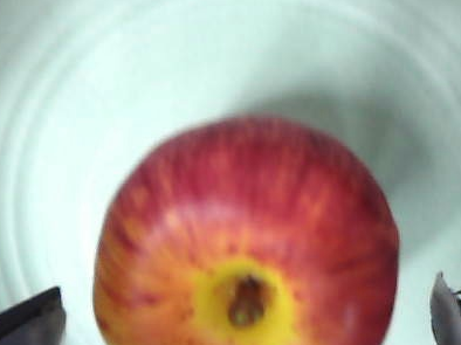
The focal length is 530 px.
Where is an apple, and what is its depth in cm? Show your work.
Pixel: (246, 278)
Edge pixels: (98, 249), (395, 278)
Size in pixels = √((395 - 98)² + (278 - 249)²) = 298 px
Actual size ≈ 6.1 cm
Distance from the camera = focal length · actual size / size in pixels = 530 · 6.1 / 298 = 10.8 cm
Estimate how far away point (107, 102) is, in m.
0.167
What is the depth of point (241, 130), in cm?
10.6
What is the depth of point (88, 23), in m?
0.158
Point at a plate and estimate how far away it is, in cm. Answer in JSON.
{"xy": [391, 35], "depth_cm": 15.1}
